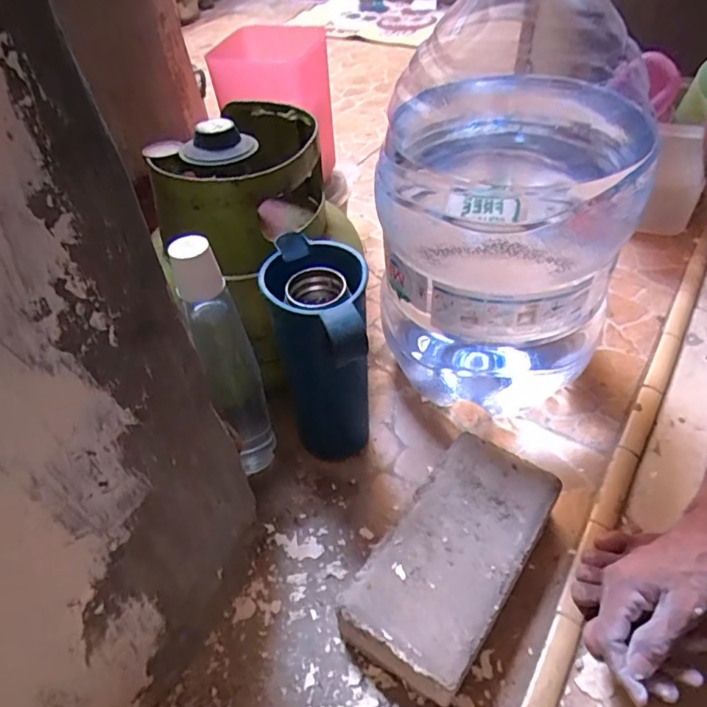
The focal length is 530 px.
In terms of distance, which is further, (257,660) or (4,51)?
(257,660)

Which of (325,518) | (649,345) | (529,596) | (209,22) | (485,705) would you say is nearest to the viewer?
(485,705)

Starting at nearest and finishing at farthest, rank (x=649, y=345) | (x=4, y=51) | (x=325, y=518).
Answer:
(x=4, y=51) < (x=325, y=518) < (x=649, y=345)

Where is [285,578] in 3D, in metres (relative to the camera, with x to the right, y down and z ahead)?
(-0.064, 0.211, 0.499)

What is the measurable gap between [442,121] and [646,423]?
397 millimetres

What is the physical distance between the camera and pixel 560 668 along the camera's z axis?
0.440m

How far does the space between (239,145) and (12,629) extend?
417 mm

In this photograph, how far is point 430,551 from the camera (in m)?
0.445

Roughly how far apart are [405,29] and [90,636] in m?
1.806

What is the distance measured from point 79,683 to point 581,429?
51.6 centimetres

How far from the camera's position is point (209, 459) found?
39.3 cm

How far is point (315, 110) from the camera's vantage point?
69.3cm

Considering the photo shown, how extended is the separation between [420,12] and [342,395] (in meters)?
1.654

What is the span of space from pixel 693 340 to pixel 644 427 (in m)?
0.174

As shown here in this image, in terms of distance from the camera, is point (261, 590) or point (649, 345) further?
point (649, 345)

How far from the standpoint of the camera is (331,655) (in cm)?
45.1

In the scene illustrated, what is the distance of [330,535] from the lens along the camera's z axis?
0.527 metres

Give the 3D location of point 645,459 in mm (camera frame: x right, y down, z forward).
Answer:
(313, 114, 570)

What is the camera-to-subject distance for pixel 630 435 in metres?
0.586

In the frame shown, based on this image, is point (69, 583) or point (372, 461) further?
point (372, 461)

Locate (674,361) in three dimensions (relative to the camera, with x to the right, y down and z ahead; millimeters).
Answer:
(397, 10, 658)

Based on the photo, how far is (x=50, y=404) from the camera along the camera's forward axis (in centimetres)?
24.8

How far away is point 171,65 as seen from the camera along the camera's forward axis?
72.1 centimetres
